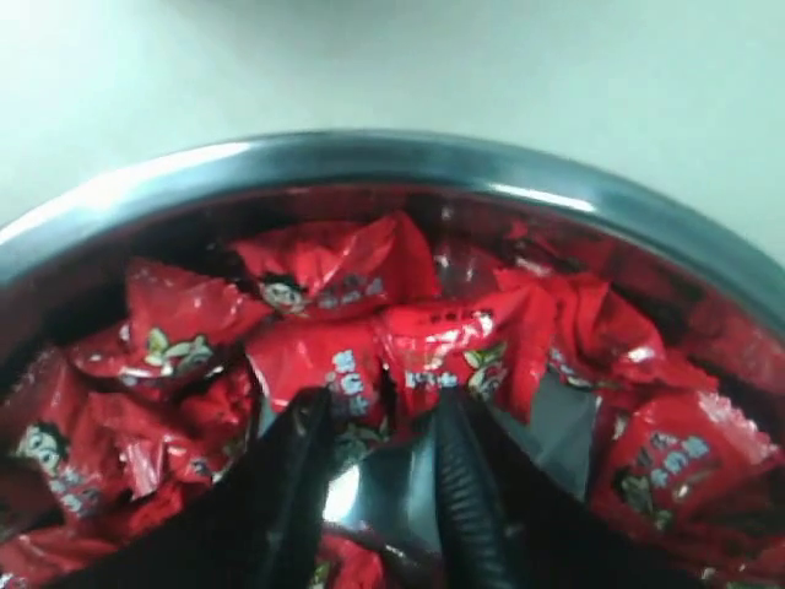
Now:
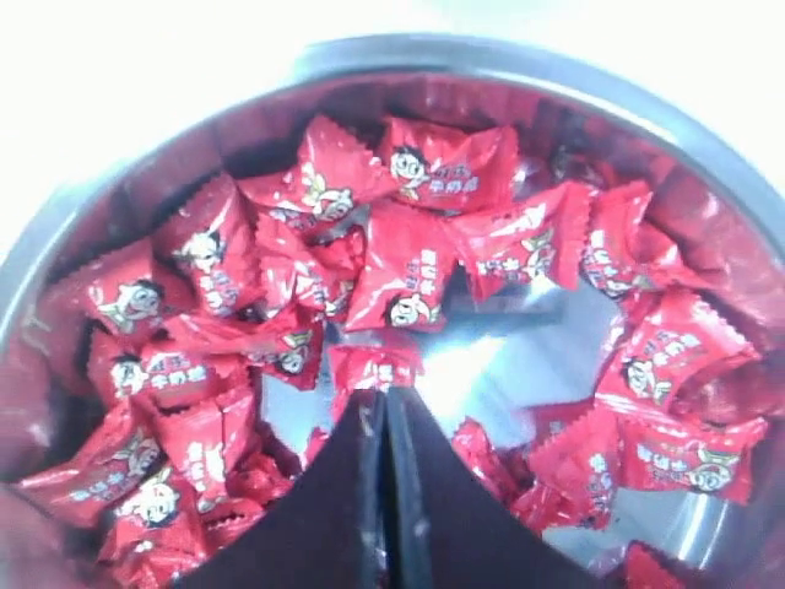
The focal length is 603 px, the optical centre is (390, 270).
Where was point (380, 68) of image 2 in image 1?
[207, 194]
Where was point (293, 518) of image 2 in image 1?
on the gripper
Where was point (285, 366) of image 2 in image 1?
hidden
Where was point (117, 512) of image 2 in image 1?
out of view
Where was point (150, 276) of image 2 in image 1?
out of view
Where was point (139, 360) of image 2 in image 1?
out of view
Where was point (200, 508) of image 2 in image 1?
out of view
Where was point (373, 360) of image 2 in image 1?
hidden
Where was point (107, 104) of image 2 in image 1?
out of view
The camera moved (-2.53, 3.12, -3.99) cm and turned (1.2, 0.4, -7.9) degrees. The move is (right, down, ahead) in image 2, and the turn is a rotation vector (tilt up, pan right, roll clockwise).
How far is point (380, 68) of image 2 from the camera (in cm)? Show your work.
Match in image 1: (207, 194)
Lens distortion: small
With the camera's turn undone = (207, 194) rotated by (-1.2, -0.4, 7.9) degrees = (214, 182)
Parallax in x = 214 - 380 = -166 px
Pixels from centre = 214 - 390 = -176 px
Depth = (focal length * move right - pixels from centre * move ahead) / parallax = (603 * (-2.53) - (-176) * (-3.99)) / (-166) = (-1525.59 - 702.24) / (-166) = -2227.83 / (-166) = 13.4 cm
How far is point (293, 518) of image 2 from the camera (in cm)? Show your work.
Match in image 1: it moves with the camera, so can't triangulate
Depth: about 7.2 cm
